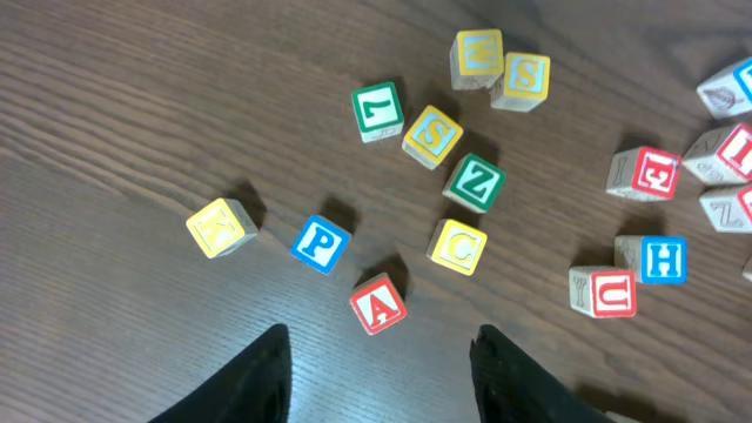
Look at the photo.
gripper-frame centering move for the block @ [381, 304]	right by 0.2 cm, down by 9.4 cm
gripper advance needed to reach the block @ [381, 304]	12.9 cm
